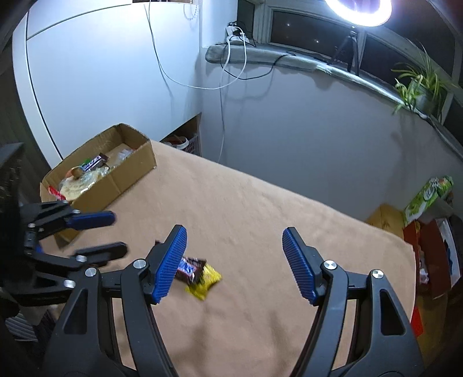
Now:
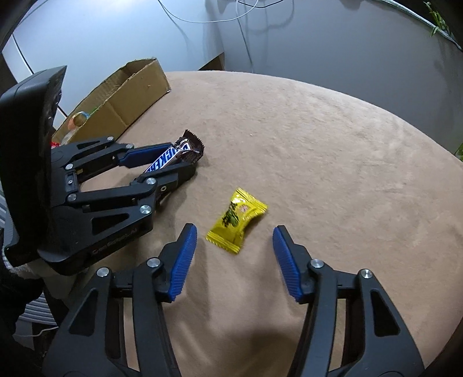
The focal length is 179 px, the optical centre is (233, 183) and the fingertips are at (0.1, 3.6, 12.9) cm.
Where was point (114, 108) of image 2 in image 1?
[113, 178]
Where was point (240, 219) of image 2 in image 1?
[205, 282]
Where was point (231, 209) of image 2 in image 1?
[200, 275]
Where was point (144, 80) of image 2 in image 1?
[138, 158]
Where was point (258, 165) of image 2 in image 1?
[219, 249]
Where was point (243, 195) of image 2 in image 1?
[208, 268]
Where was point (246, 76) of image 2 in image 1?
[217, 168]
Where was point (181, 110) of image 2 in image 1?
[167, 193]
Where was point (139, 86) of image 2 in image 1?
[134, 163]
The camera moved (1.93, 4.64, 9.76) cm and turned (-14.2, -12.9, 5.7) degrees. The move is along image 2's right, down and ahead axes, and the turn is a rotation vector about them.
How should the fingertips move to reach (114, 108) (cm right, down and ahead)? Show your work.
In image 1: (113, 178)
Lens distortion: too large to triangulate
Depth ≈ 19.3 cm
Right of the camera ≈ -16.6 cm
Down from the camera ≈ -10.6 cm
From the fingertips = (right, down, depth) − fingertips = (-16.6, -10.6, 19.3) − (0.1, 3.6, 12.9) = (-16.7, -14.2, 6.4) cm
Between the fingers? no
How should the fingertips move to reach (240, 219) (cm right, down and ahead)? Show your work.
In image 1: (205, 282)
Lens distortion: too large to triangulate
Depth ≈ 12.2 cm
Right of the camera = (x − centre x) × depth ÷ focal length = (240 − 233) × 12.2 ÷ 179 = 0.5 cm
Down from the camera = (y − centre y) × depth ÷ focal length = (219 − 183) × 12.2 ÷ 179 = 2.5 cm
From the fingertips = (right, down, depth) − fingertips = (0.5, 2.5, 12.2) − (0.1, 3.6, 12.9) = (0.4, -1.1, -0.7) cm
Between the fingers? maybe
